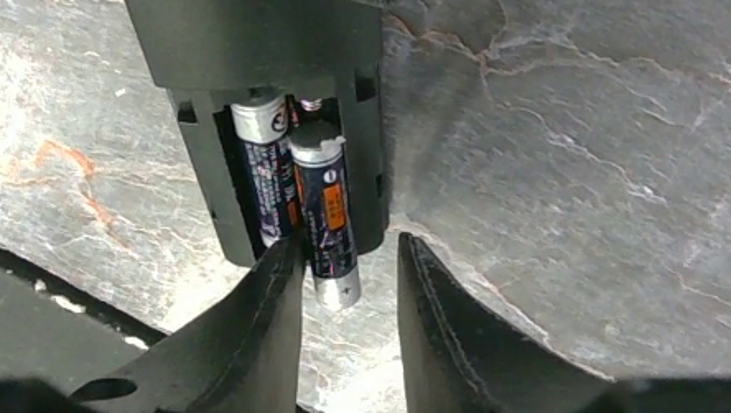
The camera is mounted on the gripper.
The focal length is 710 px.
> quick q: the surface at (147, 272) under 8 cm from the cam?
No
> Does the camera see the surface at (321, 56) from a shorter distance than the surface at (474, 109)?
Yes
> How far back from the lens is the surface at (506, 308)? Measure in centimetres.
17.7
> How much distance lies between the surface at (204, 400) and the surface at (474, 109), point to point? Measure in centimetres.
9.4
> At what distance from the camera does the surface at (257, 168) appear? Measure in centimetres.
13.2
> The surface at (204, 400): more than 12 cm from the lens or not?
No
